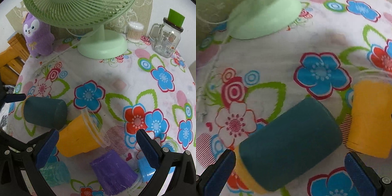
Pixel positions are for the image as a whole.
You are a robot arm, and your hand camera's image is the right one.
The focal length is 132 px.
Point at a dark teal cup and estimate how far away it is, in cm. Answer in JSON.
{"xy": [290, 145], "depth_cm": 11.6}
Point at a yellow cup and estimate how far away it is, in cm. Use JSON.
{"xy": [373, 117], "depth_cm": 10.6}
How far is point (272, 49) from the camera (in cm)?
20.3
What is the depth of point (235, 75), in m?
0.203
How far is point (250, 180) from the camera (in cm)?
11.1
